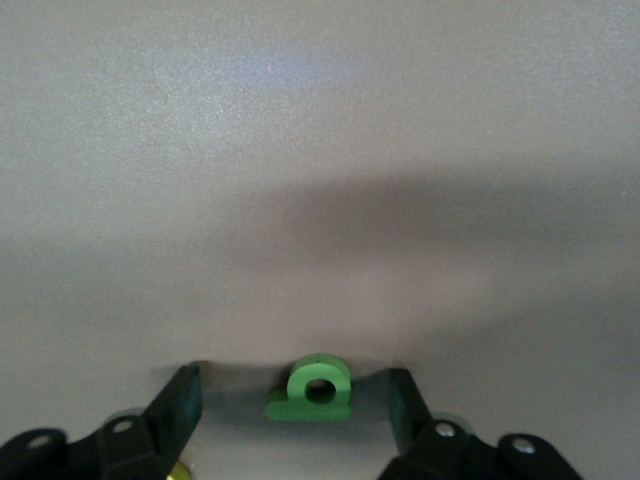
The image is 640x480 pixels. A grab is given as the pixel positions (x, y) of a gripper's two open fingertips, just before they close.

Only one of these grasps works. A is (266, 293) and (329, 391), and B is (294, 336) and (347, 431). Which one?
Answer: B

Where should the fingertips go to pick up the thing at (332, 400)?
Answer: [[306, 328], [309, 435]]

